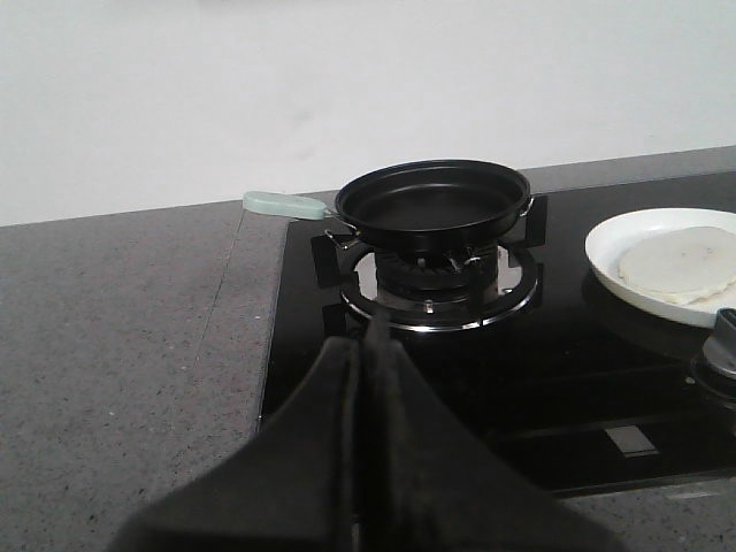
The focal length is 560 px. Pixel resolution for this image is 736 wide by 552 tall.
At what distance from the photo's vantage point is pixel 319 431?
0.079m

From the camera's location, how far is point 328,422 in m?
0.082

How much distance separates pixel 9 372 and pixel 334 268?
0.276 m

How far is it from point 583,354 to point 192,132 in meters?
0.538

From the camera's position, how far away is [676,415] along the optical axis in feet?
1.144

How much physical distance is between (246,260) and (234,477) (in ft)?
1.805

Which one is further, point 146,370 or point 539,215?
point 539,215

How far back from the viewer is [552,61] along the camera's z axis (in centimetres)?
71.0

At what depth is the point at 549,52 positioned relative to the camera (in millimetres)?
705

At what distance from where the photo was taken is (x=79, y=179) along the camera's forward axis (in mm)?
734

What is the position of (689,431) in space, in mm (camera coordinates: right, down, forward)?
(190, 107, 337)

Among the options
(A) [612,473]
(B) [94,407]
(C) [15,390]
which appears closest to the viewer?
(A) [612,473]

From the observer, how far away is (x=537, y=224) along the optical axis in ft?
1.720

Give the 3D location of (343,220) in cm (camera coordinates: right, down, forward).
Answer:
(-2.1, -2.5, 45.8)

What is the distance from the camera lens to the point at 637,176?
71.2 cm

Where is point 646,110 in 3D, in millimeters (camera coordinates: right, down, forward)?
(366, -184, 750)

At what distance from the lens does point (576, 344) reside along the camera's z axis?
41.8cm

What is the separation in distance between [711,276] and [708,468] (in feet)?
0.595

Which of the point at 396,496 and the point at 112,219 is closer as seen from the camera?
the point at 396,496

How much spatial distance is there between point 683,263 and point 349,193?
11.26 inches

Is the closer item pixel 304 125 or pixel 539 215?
pixel 539 215

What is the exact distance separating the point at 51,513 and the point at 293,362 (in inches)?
6.93

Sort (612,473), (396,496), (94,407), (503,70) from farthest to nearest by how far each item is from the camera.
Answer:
(503,70)
(94,407)
(612,473)
(396,496)
